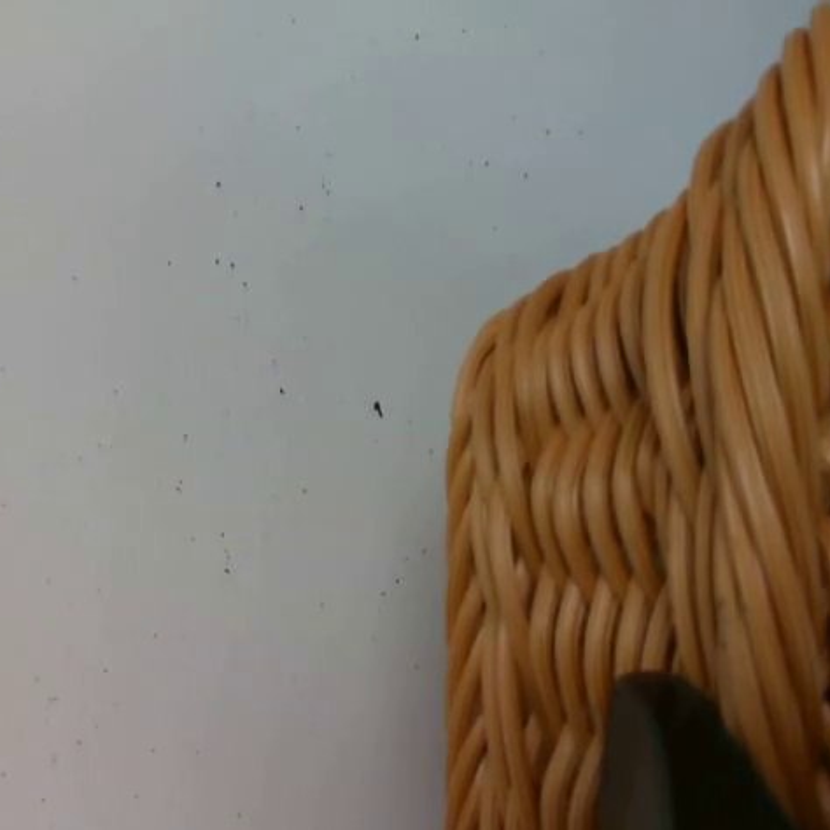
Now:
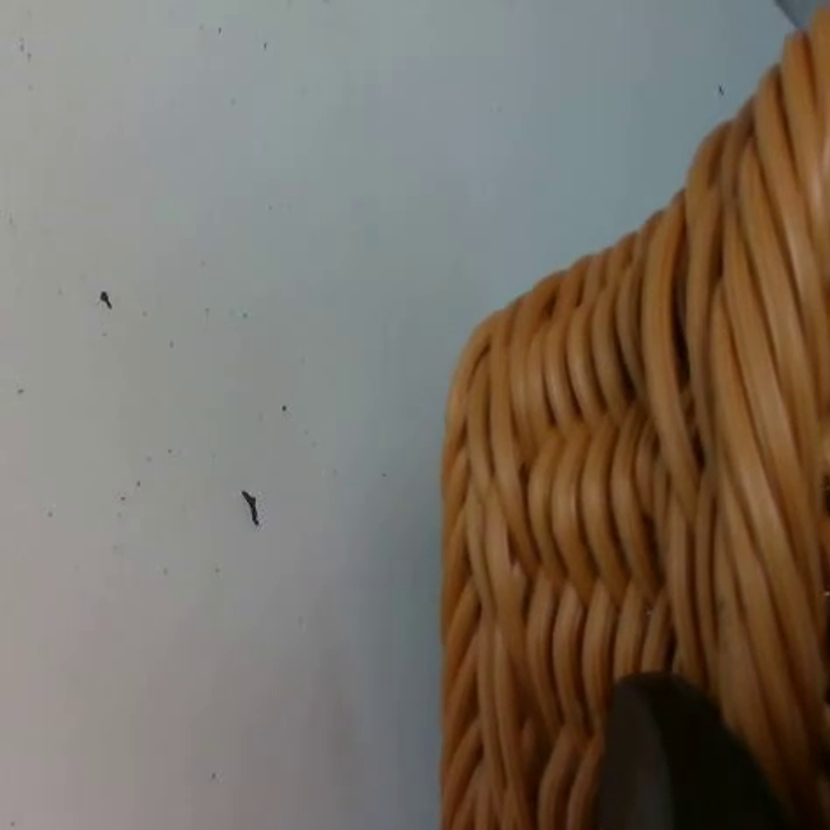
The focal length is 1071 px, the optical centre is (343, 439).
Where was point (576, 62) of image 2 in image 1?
hidden
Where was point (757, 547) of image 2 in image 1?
moved
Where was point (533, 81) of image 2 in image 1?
hidden
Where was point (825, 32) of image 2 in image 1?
moved
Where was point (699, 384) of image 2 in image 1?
moved
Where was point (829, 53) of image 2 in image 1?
moved
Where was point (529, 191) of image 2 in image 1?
hidden
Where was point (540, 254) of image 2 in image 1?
hidden
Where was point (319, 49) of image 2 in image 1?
[576, 177]
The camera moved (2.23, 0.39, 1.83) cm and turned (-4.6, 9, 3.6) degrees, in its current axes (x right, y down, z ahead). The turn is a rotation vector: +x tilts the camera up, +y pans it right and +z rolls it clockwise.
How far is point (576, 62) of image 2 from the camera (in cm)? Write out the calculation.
Same point in image 1: hidden, so can't triangulate
Depth ~ 49.7 cm
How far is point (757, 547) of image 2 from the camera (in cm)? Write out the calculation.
Same point in image 1: it moved, so can't triangulate
Depth ~ 11.4 cm
